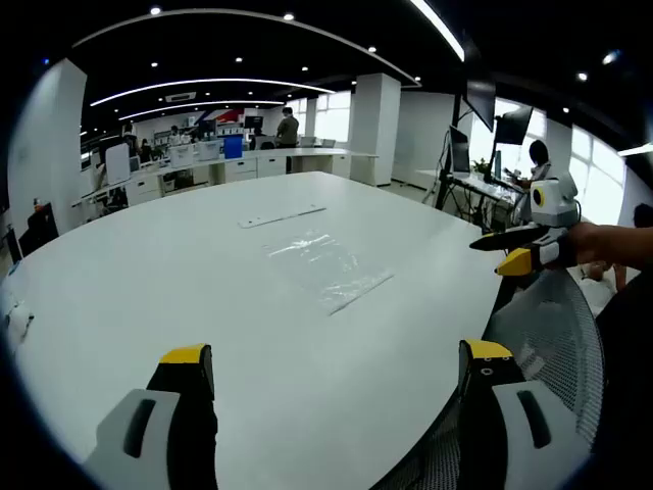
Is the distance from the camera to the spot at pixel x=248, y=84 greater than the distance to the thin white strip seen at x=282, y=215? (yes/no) Yes.
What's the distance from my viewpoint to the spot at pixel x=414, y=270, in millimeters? About 442 millimeters.
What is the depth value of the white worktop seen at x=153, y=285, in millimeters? About 314 millimeters.
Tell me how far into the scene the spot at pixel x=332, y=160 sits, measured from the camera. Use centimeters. About 293.5 centimeters.
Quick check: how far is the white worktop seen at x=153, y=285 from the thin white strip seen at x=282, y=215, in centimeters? About 42.5 centimeters.
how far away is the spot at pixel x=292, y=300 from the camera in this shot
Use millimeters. About 339 millimeters.
